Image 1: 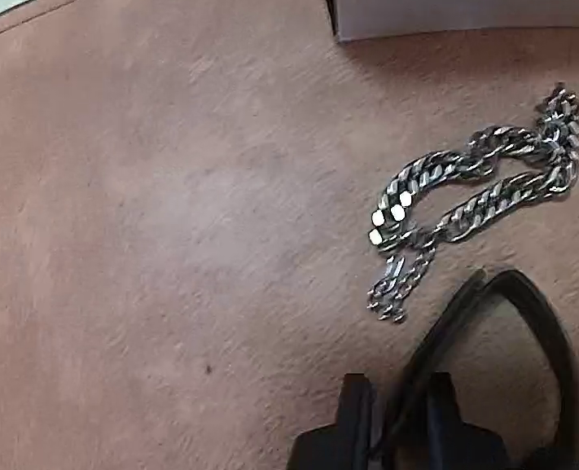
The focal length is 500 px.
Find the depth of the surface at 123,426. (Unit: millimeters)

133 millimetres

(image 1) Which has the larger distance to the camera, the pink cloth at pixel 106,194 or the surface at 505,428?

the pink cloth at pixel 106,194

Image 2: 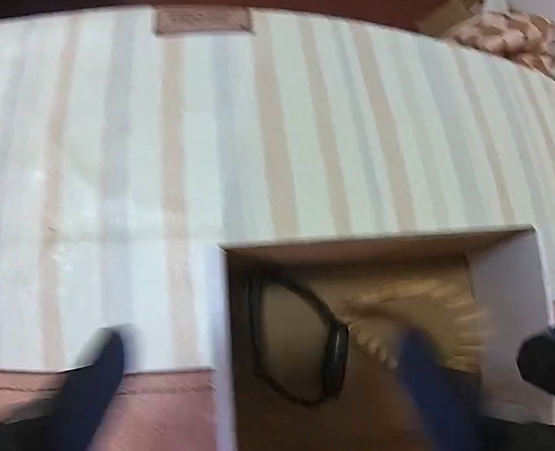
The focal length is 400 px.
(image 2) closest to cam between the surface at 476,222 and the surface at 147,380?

the surface at 147,380

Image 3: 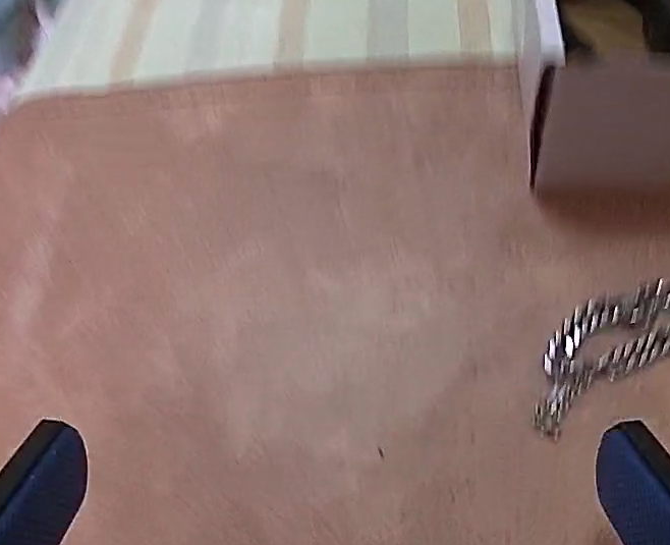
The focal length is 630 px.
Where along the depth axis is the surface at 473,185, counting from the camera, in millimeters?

218 millimetres

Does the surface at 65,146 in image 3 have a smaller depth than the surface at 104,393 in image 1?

no

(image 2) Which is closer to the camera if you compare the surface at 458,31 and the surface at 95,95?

the surface at 95,95

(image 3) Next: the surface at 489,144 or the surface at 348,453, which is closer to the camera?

the surface at 348,453

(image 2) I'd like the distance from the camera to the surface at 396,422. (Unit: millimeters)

219 millimetres

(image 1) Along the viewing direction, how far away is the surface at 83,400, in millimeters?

136 millimetres

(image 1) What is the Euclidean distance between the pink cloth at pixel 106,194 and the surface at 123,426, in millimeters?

69 millimetres

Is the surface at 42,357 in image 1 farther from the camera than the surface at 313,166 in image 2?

no

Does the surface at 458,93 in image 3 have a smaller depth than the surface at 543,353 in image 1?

no

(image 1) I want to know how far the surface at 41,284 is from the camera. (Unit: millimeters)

146 millimetres

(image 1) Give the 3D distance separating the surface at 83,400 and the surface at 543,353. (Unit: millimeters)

134 millimetres

